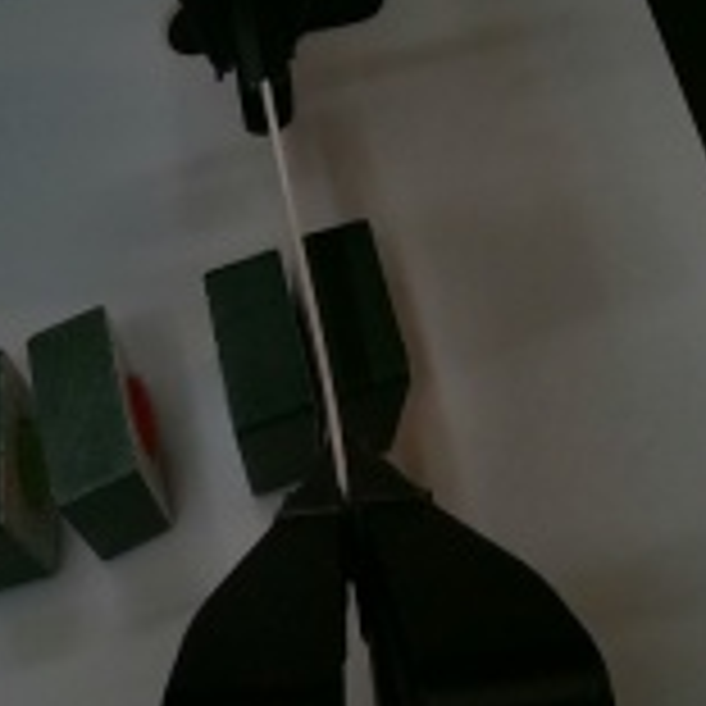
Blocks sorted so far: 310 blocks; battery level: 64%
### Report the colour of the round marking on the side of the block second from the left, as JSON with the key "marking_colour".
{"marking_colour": "red"}

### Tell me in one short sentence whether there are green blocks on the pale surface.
Yes, there are green blocks on the pale surface.

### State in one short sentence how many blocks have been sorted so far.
So far, 310 blocks have been sorted.

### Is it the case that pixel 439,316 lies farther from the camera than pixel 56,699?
yes

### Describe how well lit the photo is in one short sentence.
The photo is dim and underexposed.

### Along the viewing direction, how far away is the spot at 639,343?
21.8 centimeters

